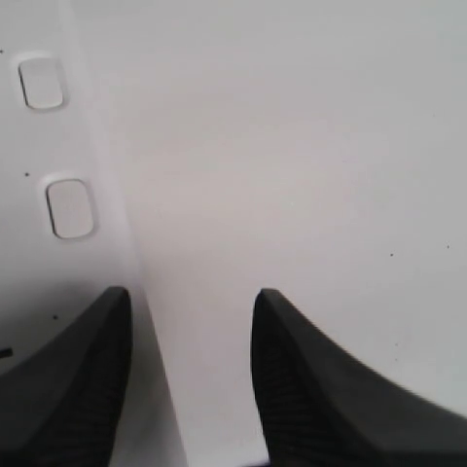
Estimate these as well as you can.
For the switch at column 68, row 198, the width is 12 mm.
